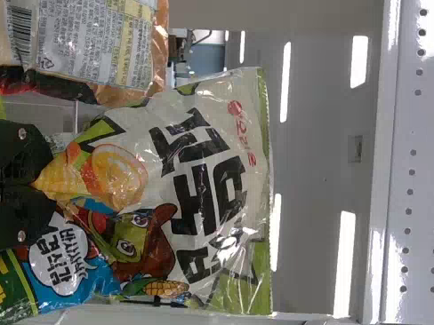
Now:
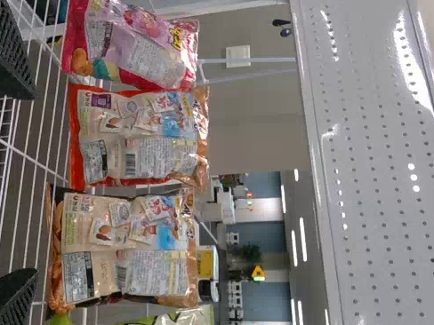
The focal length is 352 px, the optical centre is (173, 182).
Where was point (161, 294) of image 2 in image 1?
[102, 82]
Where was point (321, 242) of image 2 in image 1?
[381, 25]
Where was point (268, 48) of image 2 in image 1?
out of view
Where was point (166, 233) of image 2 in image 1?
out of view
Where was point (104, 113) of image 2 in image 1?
out of view
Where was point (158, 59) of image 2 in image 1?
out of view
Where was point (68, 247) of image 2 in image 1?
out of view
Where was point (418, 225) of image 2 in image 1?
out of view
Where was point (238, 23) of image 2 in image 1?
out of view
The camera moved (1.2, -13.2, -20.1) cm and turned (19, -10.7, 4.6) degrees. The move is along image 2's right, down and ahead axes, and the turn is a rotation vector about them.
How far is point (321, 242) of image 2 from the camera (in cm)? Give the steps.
In image 1: (381, 25)
Lens distortion: small
With the camera's turn undone = (381, 25) rotated by (-19, 10.7, -4.6) degrees = (444, 121)
Disparity in x = 444 - 321 = 123 px
Pixels from centre = 444 - 173 = 271 px
Depth = (focal length · move right - pixels from centre · move ahead) / disparity = (352 · 1.2 - 271 · (-20.1)) / 123 = (422.4 - (-5447.1)) / 123 = 5869.5 / 123 = 47.7 cm
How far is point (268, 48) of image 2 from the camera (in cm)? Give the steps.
In image 1: out of view, so can't triangulate
Estimated depth ≈ 173.6 cm
